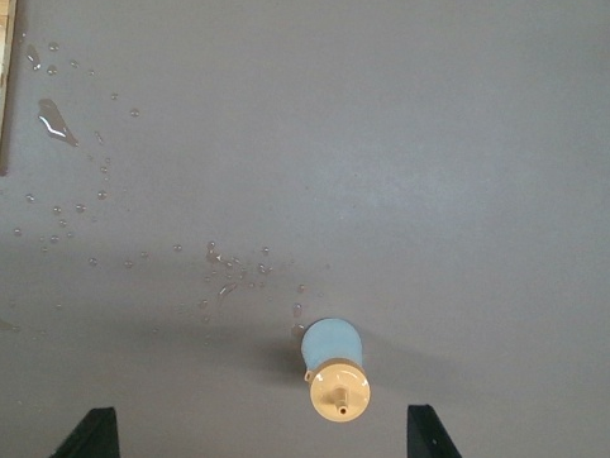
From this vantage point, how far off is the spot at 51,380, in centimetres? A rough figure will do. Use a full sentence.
Along the camera's viewing axis, the spot at 51,380 is 59 cm out.
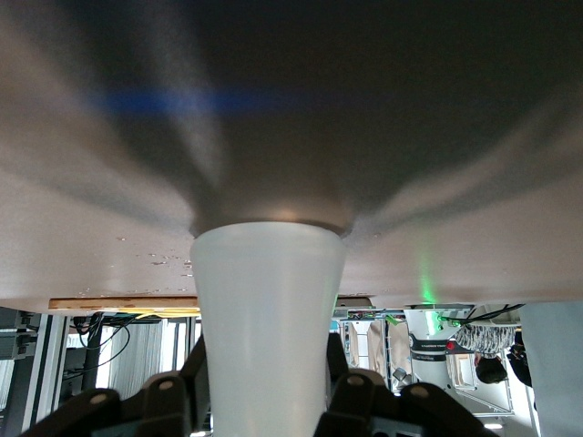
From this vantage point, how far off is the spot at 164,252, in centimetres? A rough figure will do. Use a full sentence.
Along the camera's viewing axis, the spot at 164,252 is 20 cm out.
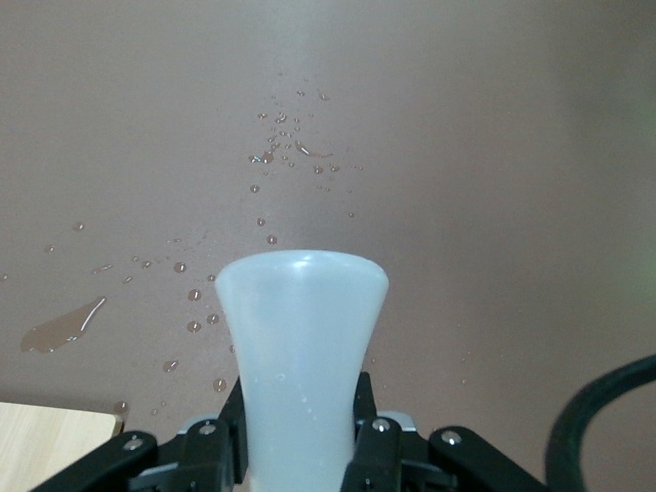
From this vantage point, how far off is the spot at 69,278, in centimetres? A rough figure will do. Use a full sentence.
Along the camera's viewing axis, the spot at 69,278 is 35 cm out.
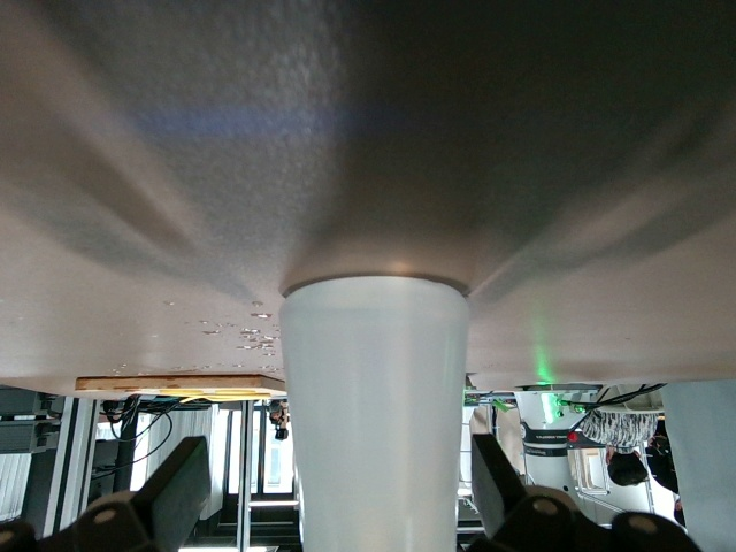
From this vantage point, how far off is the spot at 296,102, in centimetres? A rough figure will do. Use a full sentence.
Along the camera's viewing axis, the spot at 296,102 is 6 cm out.
